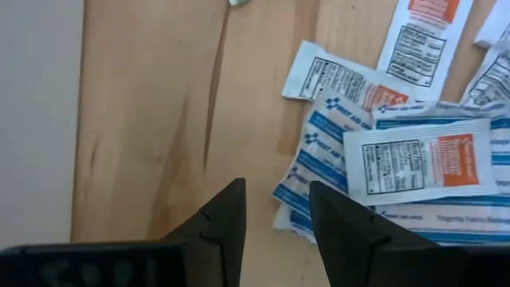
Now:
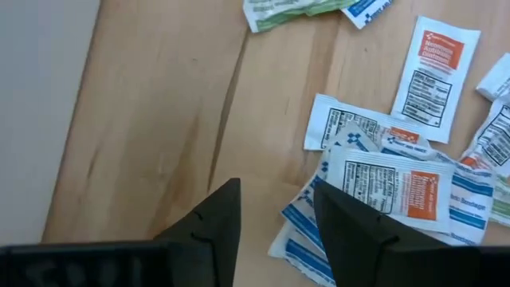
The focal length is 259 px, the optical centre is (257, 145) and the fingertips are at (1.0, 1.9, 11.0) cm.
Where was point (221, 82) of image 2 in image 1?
[207, 58]
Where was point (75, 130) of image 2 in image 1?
[82, 124]
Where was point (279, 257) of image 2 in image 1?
[285, 228]
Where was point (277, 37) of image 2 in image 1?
[258, 7]
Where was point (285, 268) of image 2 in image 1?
[292, 239]
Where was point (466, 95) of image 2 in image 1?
[463, 50]
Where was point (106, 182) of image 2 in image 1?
[108, 170]
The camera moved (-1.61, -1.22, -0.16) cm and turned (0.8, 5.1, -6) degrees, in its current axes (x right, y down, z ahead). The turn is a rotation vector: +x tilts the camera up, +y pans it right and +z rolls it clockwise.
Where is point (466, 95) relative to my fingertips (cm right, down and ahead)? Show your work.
Match in image 1: (463, 50)
Lens distortion: small
With the camera's turn undone = (463, 50) rotated by (-0.8, -5.1, 6) degrees = (435, 79)
Parallax in x = 435 − 466 = -31 px
Pixels from centre = 435 − 257 = 178 px
Depth = (focal length × move right − pixels from centre × move ahead) / parallax = (259 × (-1.61) − 178 × (-0.16)) / (-31) = (-416.99 − (-28.48)) / (-31) = -388.51 / (-31) = 12.5 cm
Right of the camera ≈ 10.3 cm
Down from the camera ≈ -2.5 cm
Offset = (right, down, depth) − fingertips = (10.3, -2.5, 12.5) − (1.0, 1.9, 11.0) = (9.3, -4.4, 1.5) cm
Would closing now pinch that exact spot? no
